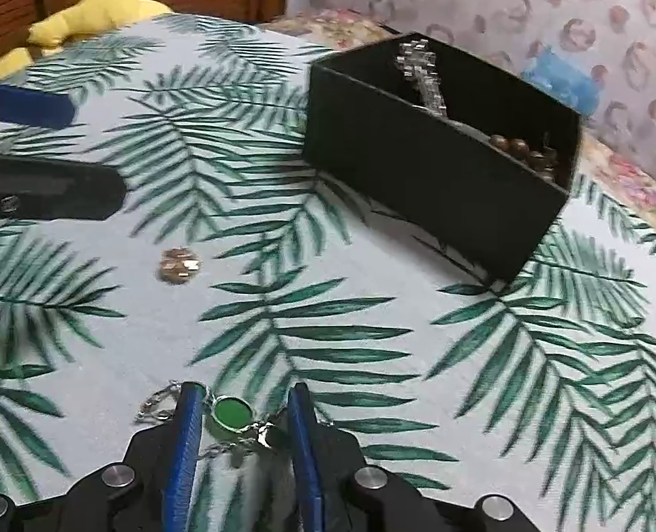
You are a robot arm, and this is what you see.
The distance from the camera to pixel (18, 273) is 14.4 cm.
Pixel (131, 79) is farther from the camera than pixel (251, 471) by 15.4 cm.
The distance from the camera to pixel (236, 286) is 16.0 cm.
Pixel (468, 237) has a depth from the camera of 18.7 cm.
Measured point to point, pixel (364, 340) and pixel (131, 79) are 25.8 cm apart.
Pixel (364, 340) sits 15.4 cm from the camera.
